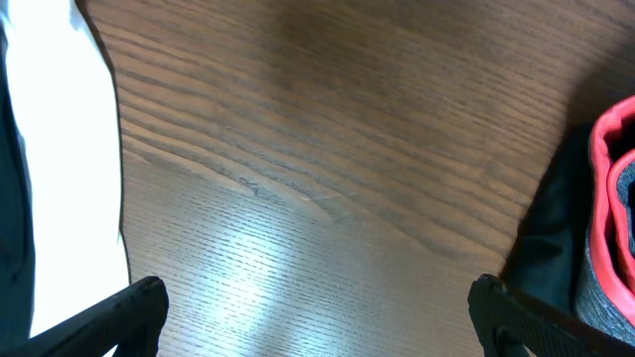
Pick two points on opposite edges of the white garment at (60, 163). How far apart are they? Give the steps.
True size ≈ 5.9 cm
Endpoints: (27, 167), (119, 158)
Size in pixels = √((119 - 27)² + (167 - 158)²) = 92 px
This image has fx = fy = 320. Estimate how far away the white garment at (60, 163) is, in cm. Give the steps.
Depth = focal length × true size / size in pixels = 320 × 5.9 / 92 = 20.5 cm
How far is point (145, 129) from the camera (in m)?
0.22
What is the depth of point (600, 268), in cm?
18.2
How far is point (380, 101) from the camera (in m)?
0.22
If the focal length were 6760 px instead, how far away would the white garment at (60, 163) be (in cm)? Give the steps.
Depth = focal length × true size / size in pixels = 6760 × 5.9 / 92 = 433.5 cm
